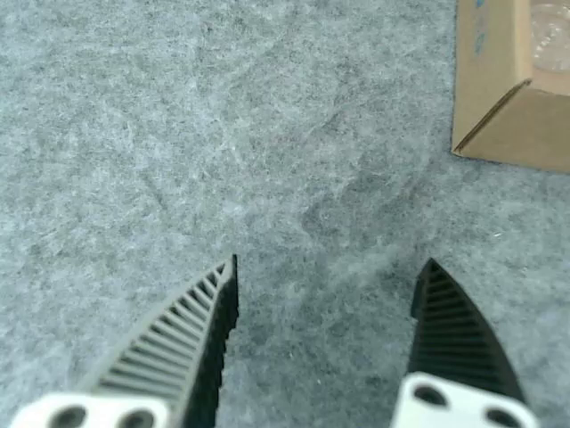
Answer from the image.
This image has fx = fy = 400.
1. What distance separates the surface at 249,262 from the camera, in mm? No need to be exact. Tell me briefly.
Around 159 millimetres.
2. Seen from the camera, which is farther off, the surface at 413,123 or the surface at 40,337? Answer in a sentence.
The surface at 413,123 is further away.
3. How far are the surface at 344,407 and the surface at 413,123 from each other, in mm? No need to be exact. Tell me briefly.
roughly 119 millimetres
